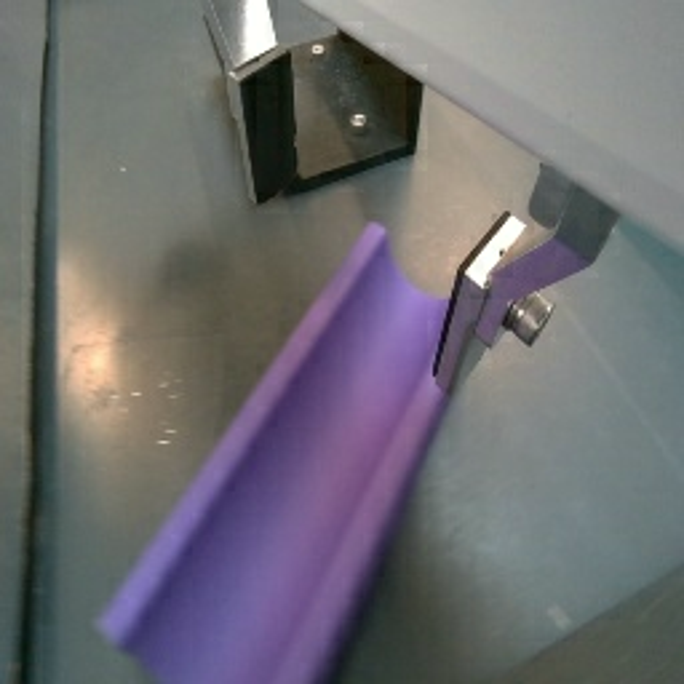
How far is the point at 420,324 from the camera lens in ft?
0.603

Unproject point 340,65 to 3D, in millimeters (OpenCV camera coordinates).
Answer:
(5, -150, 301)

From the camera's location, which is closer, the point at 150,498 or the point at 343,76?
the point at 150,498

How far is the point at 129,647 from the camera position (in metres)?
0.117

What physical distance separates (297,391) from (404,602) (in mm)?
69

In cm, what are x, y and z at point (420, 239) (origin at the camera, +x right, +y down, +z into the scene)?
(4.8, -4.3, 23.3)

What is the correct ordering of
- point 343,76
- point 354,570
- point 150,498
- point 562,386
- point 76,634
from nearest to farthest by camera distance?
point 354,570, point 76,634, point 150,498, point 562,386, point 343,76

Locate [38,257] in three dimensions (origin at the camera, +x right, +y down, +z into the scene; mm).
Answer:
(-163, -35, 227)

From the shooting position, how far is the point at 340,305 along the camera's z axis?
169 millimetres

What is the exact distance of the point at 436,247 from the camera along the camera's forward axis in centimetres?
22.9

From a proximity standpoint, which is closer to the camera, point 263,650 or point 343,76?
point 263,650

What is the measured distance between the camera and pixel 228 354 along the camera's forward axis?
199 mm

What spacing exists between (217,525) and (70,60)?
1.094 ft

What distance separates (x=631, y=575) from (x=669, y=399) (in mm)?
69

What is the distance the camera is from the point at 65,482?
0.172 metres

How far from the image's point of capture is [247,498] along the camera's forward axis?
5.74 inches

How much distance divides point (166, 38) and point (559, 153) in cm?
36.7

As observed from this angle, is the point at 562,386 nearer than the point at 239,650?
No

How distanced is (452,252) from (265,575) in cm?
15.5

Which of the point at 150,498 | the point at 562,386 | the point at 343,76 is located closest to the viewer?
the point at 150,498

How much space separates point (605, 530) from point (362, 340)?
0.360 ft

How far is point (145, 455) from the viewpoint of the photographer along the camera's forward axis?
0.177 meters

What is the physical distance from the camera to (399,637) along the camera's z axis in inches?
5.70
